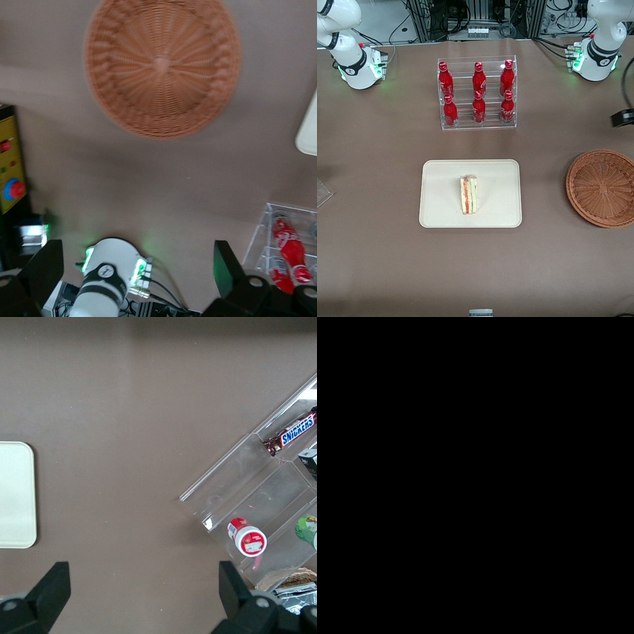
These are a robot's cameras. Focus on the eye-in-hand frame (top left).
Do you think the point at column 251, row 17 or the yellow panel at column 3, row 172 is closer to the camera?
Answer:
The point at column 251, row 17
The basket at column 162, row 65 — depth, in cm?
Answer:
Approximately 52.2 centimetres
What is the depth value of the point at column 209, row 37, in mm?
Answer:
Approximately 486 millimetres
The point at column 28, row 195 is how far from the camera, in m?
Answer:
Approximately 0.729 metres
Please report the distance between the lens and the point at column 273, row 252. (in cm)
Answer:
Approximately 57.7 centimetres
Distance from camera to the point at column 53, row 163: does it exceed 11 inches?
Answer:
Yes
